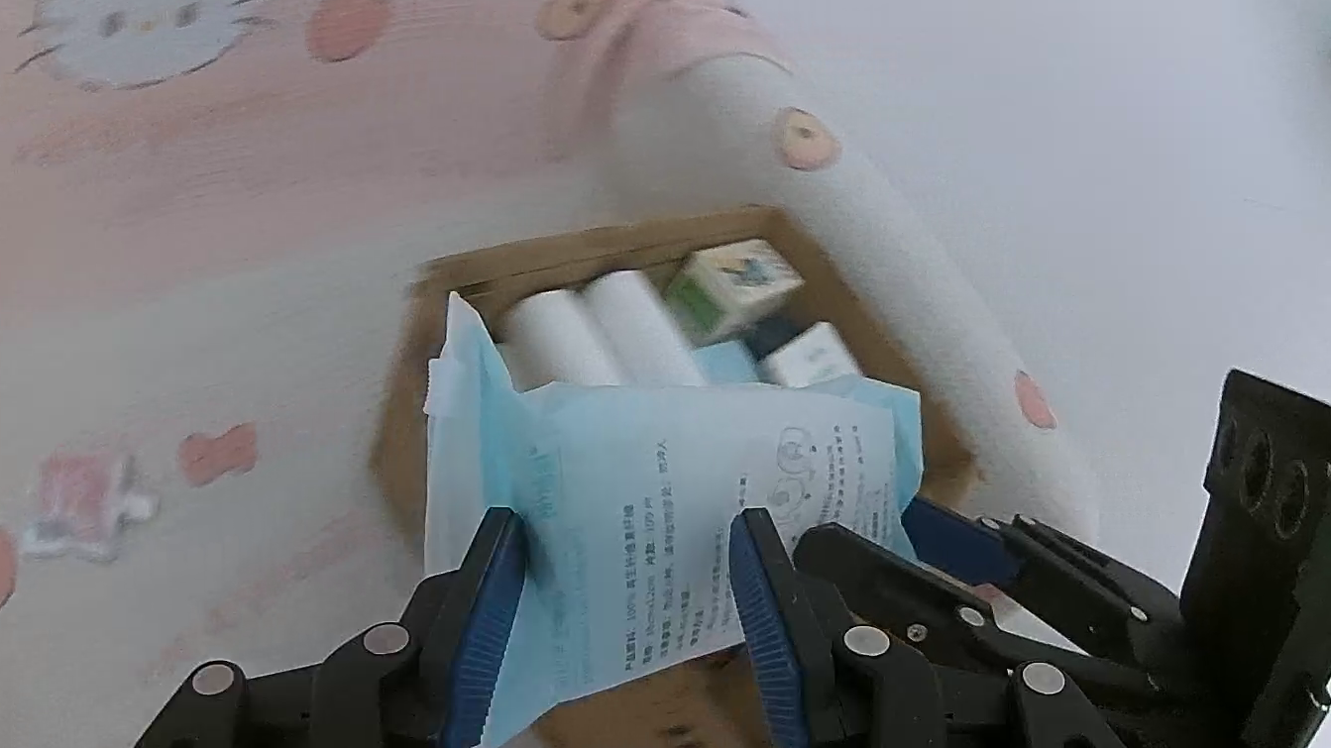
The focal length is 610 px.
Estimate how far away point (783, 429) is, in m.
0.149
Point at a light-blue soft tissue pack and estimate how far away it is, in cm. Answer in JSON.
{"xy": [626, 485], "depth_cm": 12.7}
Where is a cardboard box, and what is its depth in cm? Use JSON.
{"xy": [692, 717], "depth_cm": 22.6}
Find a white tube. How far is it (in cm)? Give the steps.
Pixel: (549, 329)
Opposite edges: (524, 369), (598, 327)
Size in the image = √((598 − 524)² + (369 − 327)²) = 85 px
True size ≈ 4.4 cm
Depth = focal length × true size ÷ size in the image = 610 × 4.4 ÷ 85 = 31.6 cm
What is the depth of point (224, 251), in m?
0.395
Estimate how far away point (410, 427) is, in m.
0.312
